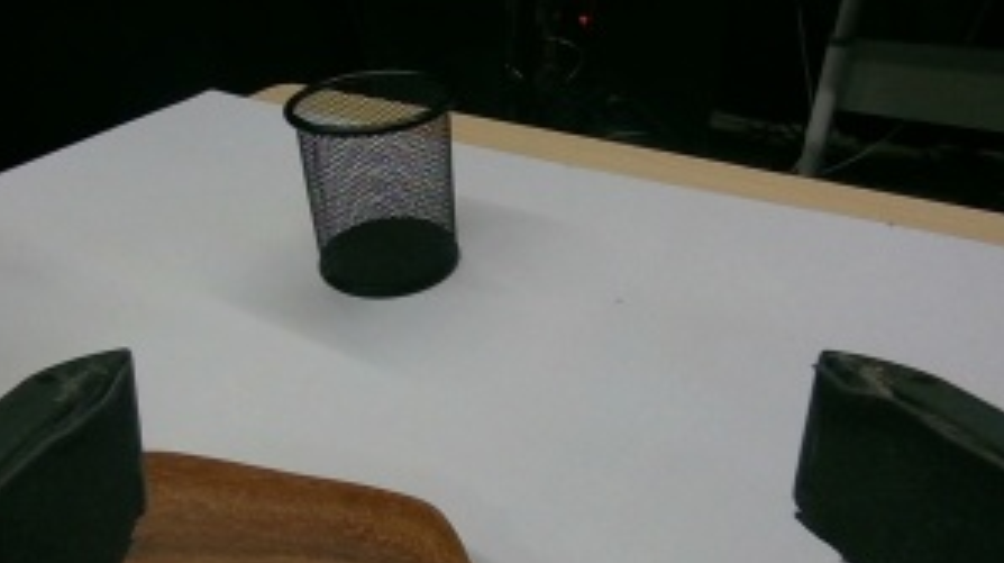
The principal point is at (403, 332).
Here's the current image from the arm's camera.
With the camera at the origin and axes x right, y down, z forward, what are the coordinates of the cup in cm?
(0.0, -8.3, 36.1)

